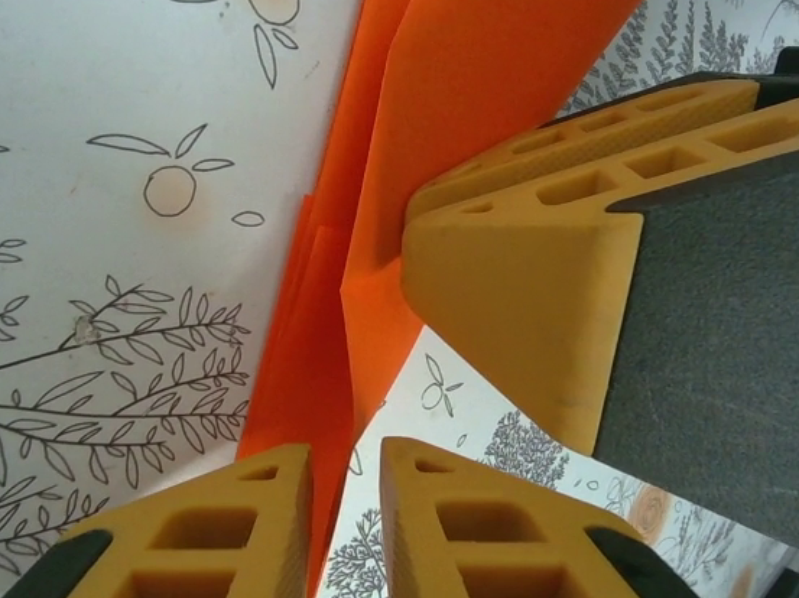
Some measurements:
* **the paper located at (486, 39) separation from fingertips:** 3 inches
